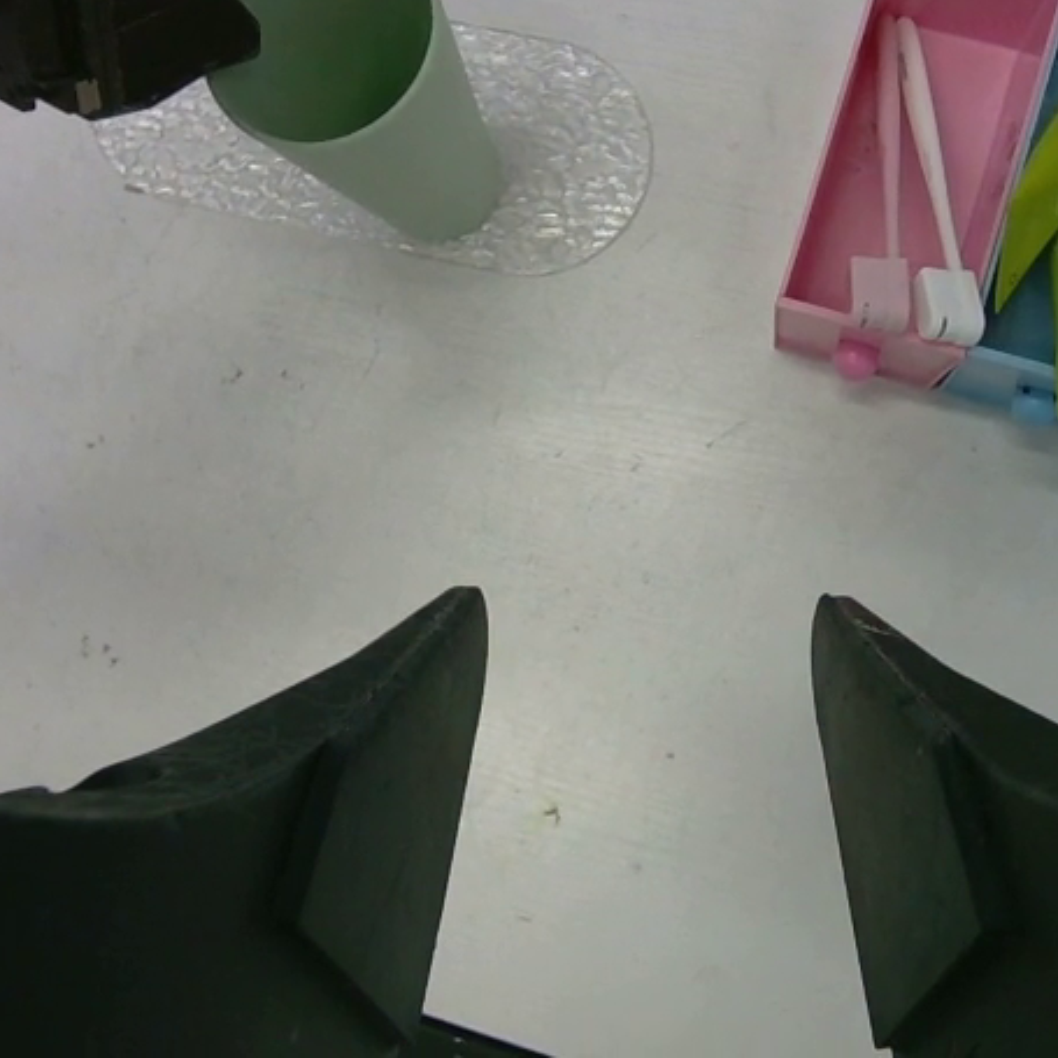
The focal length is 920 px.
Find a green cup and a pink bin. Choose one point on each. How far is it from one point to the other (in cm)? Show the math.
Green cup: at (354, 91), depth ~ 38.5 cm
Pink bin: at (984, 1), depth ~ 39.2 cm
Difference in the image plane ~ 27.3 cm
Depth difference = 39.2 - 38.5 = 0.7 cm
Total distance = sqrt(difference in the image plane**2 + depth difference**2) = sqrt(27.3**2 + 0.7**2) = 27.3 cm
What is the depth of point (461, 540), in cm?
43.4
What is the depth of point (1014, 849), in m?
0.065
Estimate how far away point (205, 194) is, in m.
0.457
